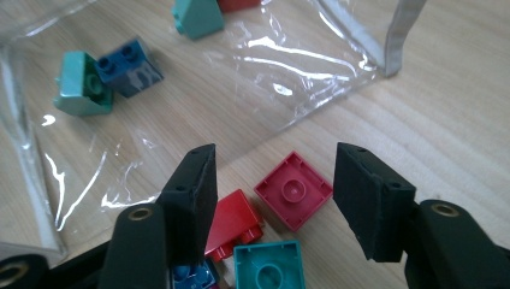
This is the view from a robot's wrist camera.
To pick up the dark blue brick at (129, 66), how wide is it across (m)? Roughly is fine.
The dark blue brick at (129, 66): about 0.03 meters.
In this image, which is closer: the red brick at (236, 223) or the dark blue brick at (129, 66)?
The red brick is the nearer one.
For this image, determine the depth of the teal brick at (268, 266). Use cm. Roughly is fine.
I'd say 12 centimeters.
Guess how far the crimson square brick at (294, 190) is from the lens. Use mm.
Estimated at 145 millimeters.
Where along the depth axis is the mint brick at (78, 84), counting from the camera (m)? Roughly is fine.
I'd estimate 0.16 meters.
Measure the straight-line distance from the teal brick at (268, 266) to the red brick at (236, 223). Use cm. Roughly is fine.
About 3 centimeters apart.
